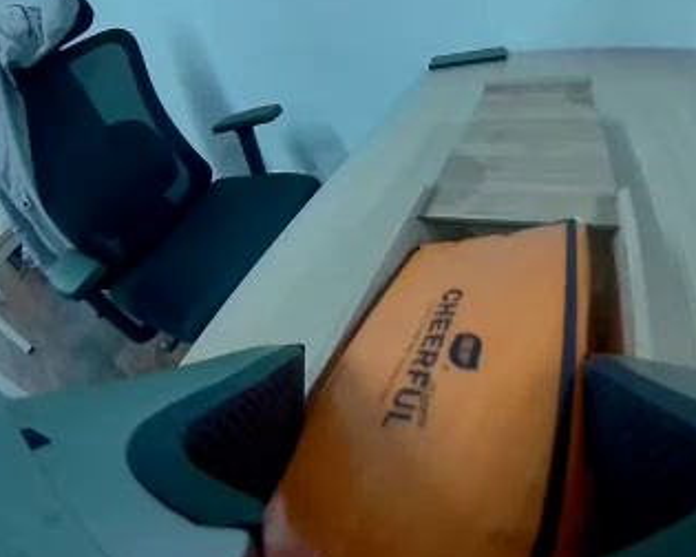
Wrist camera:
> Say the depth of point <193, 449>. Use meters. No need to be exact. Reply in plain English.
The distance between the lens and point <193, 449> is 0.07 meters.
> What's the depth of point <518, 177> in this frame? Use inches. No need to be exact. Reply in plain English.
The range from the camera to point <518, 177> is 7 inches.
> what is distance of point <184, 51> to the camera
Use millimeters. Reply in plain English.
Along the camera's viewing axis, point <184, 51> is 978 millimeters out.
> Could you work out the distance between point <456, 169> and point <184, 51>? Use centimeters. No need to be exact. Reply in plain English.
The real-world distance between point <456, 169> and point <184, 51> is approximately 122 centimeters.
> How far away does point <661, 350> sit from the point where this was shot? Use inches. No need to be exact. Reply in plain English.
The depth of point <661, 350> is 5 inches.
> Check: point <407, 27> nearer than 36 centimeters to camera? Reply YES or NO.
NO
